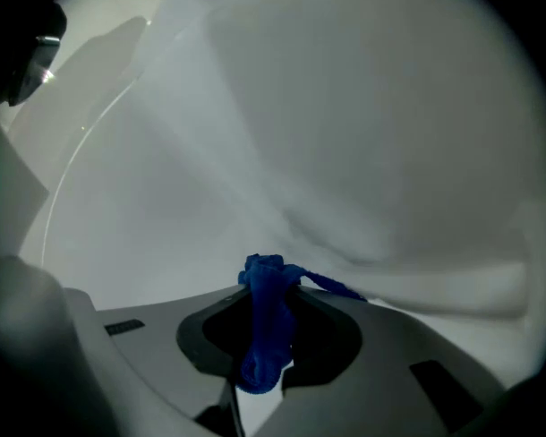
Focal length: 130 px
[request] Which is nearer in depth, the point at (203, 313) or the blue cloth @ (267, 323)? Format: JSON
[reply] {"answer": "point at (203, 313)"}
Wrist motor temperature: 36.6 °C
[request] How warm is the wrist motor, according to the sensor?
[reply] The wrist motor is at 36.6 °C.
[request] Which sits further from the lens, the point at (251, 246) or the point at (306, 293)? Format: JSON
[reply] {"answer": "point at (251, 246)"}
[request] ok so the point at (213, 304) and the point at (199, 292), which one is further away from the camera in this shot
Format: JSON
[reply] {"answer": "point at (199, 292)"}
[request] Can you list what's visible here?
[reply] Gripper jaws, blue fabric-like item, smooth white curved surface, dark object in a corner
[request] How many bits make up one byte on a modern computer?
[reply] Eight bits
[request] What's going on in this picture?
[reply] A gripper seen from its own camera is holding a bunched-up, bright blue, fabric-like item in front of a smooth, white, curved surface.
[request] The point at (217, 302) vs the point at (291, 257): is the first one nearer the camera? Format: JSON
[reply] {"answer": true}
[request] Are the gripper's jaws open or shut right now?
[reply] Closed on something
